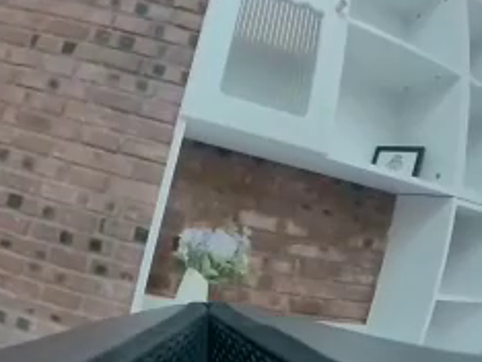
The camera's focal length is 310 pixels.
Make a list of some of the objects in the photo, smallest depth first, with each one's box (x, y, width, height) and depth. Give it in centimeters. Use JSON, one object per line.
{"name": "flower bouquet", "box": [175, 228, 76, 54], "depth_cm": 63.7}
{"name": "white vase", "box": [175, 267, 33, 35], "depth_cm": 65.4}

